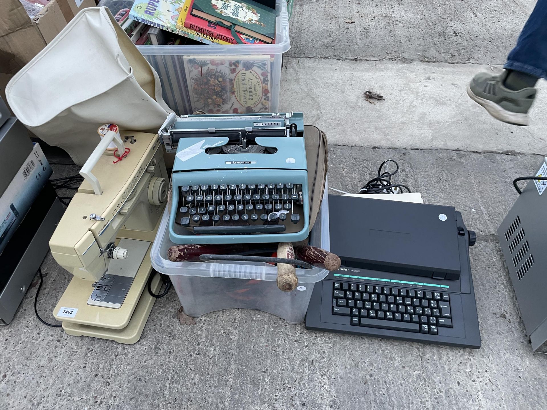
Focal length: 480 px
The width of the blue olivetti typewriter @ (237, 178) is 29.2 cm.
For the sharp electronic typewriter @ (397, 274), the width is 35.7 cm.
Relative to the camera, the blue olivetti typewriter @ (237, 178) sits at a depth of 102.2 cm.
